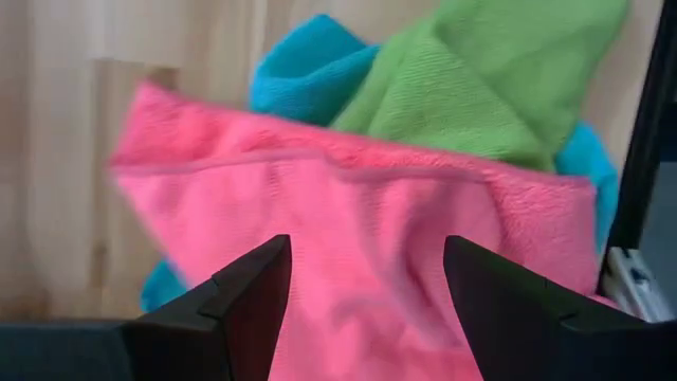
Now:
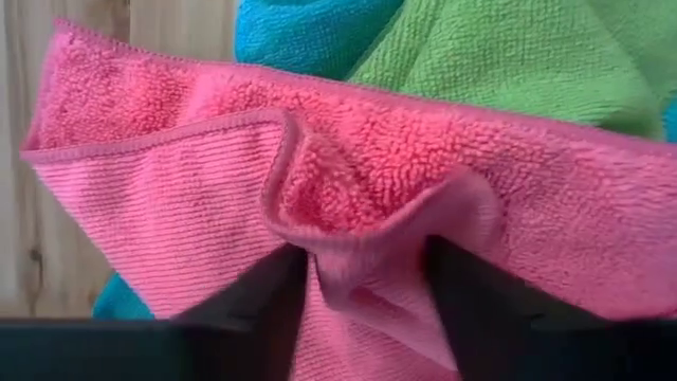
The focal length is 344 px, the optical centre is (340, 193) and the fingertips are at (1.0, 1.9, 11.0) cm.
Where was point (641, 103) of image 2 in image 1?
[527, 146]
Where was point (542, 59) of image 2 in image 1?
[456, 119]
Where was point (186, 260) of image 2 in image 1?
[220, 249]
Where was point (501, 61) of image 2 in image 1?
[430, 121]
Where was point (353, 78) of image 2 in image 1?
[333, 126]
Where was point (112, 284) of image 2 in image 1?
[156, 271]
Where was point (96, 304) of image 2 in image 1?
[144, 287]
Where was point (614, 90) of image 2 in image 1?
[507, 138]
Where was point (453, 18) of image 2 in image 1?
[396, 93]
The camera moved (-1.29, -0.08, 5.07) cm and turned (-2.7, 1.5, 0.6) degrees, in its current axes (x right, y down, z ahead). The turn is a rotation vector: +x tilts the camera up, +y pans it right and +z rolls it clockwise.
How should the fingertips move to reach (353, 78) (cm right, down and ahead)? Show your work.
Same point in image 1: (333, 126)
Lens distortion: small
Corrected for the turn = (333, 126) rotated by (2.7, -1.5, -0.6) degrees = (323, 109)
Shift in y = 109 - 78 = 31 px
Pixels from centre = 109 - 193 = -84 px
Depth = (focal length * move down - pixels from centre * move ahead) / shift = (344 * (-0.08) - (-84) * 5.07) / 31 = (-27.52 - (-425.88)) / 31 = 398.36 / 31 = 12.9 cm
Right of the camera = (x - centre x) * depth / focal length = (353 - 340) * 12.9 / 344 = 0.5 cm
Down from the camera = (y - centre y) * depth / focal length = (78 - 193) * 12.9 / 344 = -4.3 cm
From the fingertips = (right, down, depth) - fingertips = (0.5, -4.3, 12.9) - (1.0, 1.9, 11.0) = (-0.5, -6.2, 1.9) cm
Between the fingers? no
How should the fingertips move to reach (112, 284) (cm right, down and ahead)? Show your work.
Same point in image 1: (156, 271)
Lens distortion: small
Corrected for the turn = (156, 271) rotated by (2.7, -1.5, -0.6) degrees = (147, 257)
Shift in x = 147 - 112 = 35 px
Pixels from centre = 147 - 340 = -193 px
Depth = (focal length * move right - pixels from centre * move ahead) / shift = (344 * (-1.29) - (-193) * 5.07) / 35 = (-443.76 - (-978.51)) / 35 = 534.75 / 35 = 15.3 cm
Right of the camera: about -10.3 cm
Down from the camera: about 4.1 cm
From the fingertips = (right, down, depth) - fingertips = (-10.3, 4.1, 15.3) - (1.0, 1.9, 11.0) = (-11.3, 2.2, 4.3) cm
Between the fingers? no
